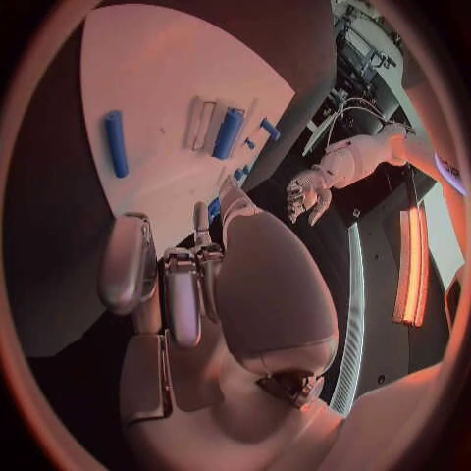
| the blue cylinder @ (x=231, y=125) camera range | 14.9 cm |
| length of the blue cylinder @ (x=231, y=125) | 6.1 cm |
